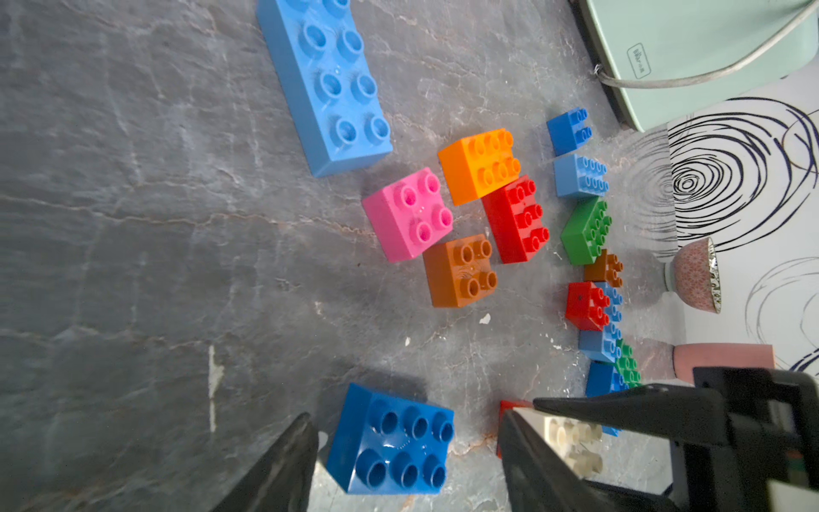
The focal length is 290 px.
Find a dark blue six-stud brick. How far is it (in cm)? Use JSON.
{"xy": [392, 439], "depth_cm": 11.0}
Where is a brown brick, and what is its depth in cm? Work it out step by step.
Position in the image: (458, 270)
Edge pixels: (454, 240), (468, 304)
Size in the image = sqrt((468 - 454)^2 + (304 - 240)^2) = 66 px
Physical size ≈ 3.2 cm
Depth = focal length * physical size / size in the image = 290 * 3.2 / 66 = 14.1 cm
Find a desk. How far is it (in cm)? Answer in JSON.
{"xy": [132, 221], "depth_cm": 8.5}
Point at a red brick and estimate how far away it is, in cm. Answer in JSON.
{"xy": [516, 219], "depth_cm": 18.4}
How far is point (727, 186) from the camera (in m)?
0.585
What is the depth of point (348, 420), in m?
0.114
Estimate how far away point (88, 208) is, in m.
0.080
